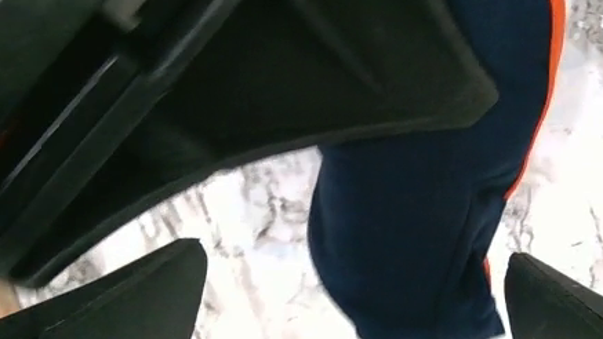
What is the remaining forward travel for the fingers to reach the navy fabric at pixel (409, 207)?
9mm
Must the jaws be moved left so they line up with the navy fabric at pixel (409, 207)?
no
